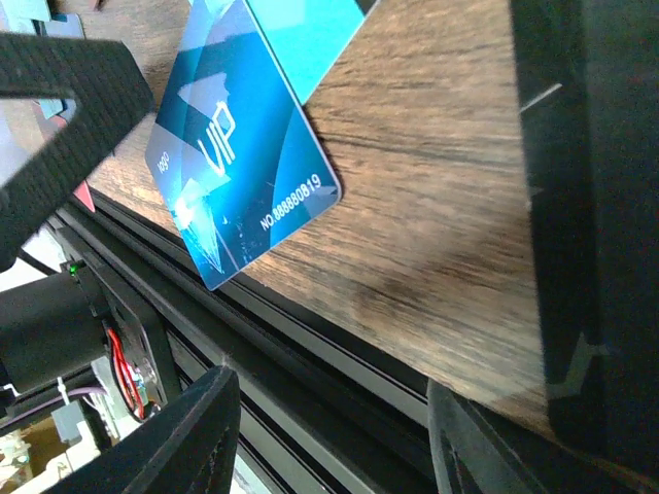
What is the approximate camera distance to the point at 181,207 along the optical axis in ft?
0.434

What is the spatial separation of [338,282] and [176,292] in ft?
0.423

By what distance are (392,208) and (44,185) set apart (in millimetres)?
72

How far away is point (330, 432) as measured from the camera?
0.115m

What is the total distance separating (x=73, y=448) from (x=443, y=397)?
1304 mm

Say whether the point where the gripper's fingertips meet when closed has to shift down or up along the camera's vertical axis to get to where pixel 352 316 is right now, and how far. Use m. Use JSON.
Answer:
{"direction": "up", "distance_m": 0.020}

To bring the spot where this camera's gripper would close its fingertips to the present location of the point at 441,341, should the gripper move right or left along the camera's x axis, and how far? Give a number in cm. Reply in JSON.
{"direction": "right", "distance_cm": 1.8}

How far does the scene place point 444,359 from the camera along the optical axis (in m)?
0.069

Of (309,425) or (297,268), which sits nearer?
(297,268)

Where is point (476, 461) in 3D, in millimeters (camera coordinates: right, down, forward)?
(26, 38, 70)

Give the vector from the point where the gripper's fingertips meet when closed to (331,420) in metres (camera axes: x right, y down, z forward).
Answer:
(-0.001, 0.017, 0.023)

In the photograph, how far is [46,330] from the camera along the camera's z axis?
0.755 feet

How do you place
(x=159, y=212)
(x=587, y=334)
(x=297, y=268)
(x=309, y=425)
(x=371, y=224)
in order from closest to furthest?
(x=587, y=334) → (x=371, y=224) → (x=297, y=268) → (x=309, y=425) → (x=159, y=212)

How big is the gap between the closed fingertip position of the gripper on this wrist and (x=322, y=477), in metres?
0.045

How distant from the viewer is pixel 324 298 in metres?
0.090

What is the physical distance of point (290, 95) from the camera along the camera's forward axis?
0.244 ft

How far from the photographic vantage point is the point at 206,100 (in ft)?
0.320

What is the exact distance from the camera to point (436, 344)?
0.070 metres

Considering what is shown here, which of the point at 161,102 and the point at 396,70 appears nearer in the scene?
the point at 396,70

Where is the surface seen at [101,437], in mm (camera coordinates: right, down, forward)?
(-604, 510, 1062)

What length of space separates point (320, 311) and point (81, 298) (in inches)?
8.45

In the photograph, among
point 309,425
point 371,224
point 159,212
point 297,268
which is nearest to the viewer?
point 371,224

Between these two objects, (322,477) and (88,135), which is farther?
(322,477)

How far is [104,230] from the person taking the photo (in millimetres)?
274

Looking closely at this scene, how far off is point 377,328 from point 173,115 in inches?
3.29

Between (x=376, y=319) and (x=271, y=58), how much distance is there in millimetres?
54

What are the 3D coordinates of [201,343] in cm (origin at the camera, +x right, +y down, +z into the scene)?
(-5.2, 4.0, 16.4)
